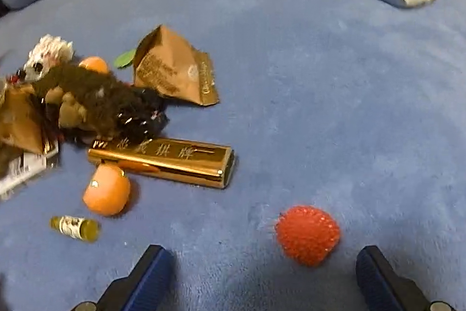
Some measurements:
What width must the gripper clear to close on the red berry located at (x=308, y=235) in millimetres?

25 millimeters

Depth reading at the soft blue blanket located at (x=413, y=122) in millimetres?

148 millimeters

